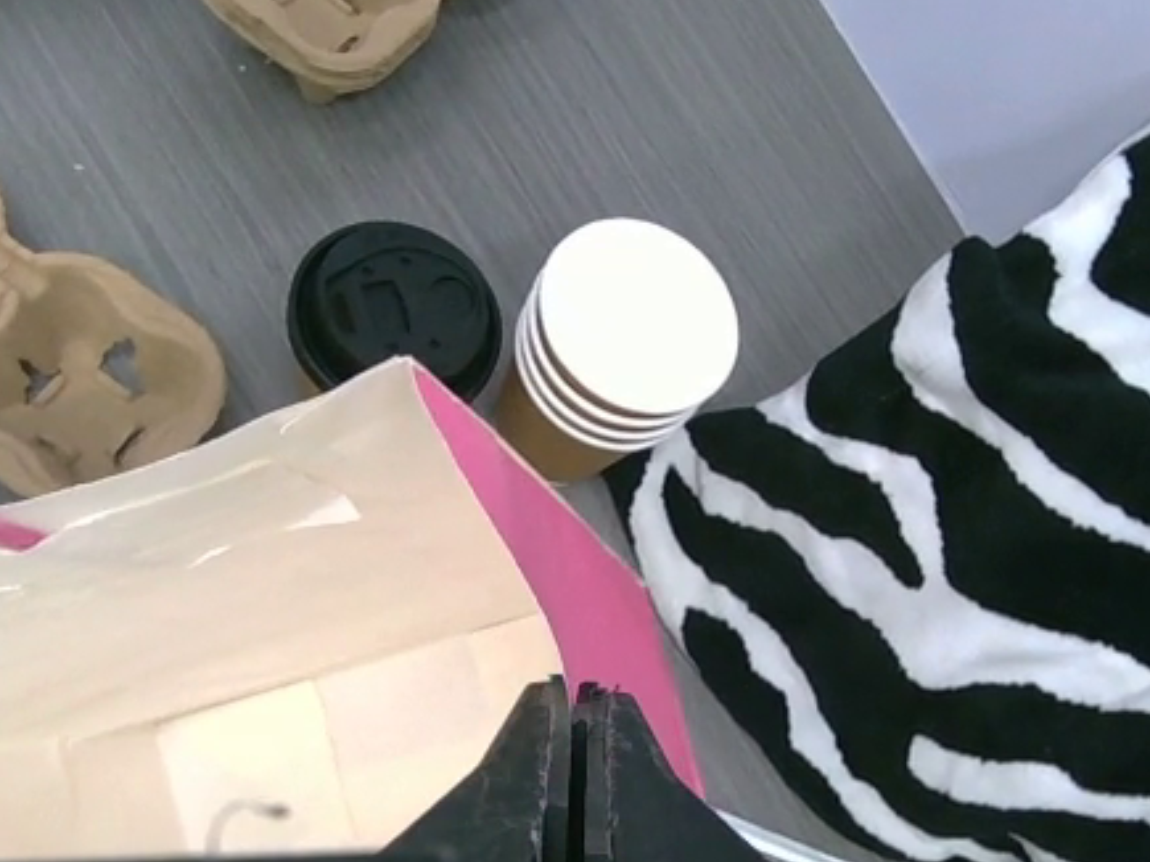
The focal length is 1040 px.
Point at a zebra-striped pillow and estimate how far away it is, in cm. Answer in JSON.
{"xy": [1061, 585], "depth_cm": 43.9}
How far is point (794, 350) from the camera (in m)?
0.616
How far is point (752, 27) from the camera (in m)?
0.664
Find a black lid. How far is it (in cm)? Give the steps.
Position in the image: (384, 289)
Endpoints: (289, 300), (500, 315)
Size in pixels = sqrt((500 - 289)**2 + (315 - 300)**2) = 212 px
Actual size ~ 8.7 cm
Depth = focal length * actual size / size in pixels = 1040 * 8.7 / 212 = 42.7 cm
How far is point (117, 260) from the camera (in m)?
0.487
